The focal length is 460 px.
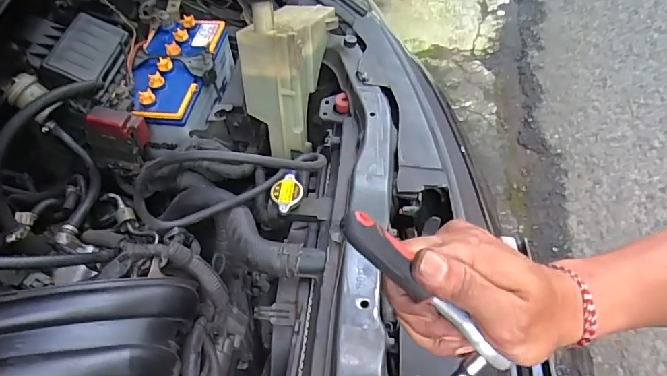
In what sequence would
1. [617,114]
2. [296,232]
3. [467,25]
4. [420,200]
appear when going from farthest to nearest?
[467,25], [617,114], [296,232], [420,200]

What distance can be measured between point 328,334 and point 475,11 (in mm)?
1989

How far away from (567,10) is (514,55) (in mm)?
414

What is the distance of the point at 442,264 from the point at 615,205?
146.3 cm

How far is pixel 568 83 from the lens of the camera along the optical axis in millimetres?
1800

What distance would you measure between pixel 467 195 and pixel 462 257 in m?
0.572

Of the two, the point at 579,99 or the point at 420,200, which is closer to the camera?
the point at 420,200

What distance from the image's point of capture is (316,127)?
985 mm

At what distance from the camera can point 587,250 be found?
1.363 meters

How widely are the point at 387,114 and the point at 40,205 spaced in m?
0.509

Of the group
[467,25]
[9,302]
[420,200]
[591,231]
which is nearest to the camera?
[9,302]

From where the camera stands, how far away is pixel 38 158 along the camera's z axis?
77.7 centimetres

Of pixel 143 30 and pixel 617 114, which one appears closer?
pixel 143 30

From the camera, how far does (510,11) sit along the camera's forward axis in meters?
2.128

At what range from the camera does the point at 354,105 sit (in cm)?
68.2

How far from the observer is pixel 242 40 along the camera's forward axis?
2.189 ft

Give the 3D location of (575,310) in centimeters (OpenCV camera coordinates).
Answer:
(14.1, 7.2, 27.3)

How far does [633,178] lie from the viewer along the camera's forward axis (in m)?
1.504

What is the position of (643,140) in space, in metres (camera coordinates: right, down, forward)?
(1.035, -0.158, 1.590)

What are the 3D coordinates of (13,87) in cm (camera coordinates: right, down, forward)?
(-46.0, -14.3, 64.9)

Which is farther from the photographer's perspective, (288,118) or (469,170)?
(469,170)

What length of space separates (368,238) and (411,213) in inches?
15.01

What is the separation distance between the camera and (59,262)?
50.1 centimetres
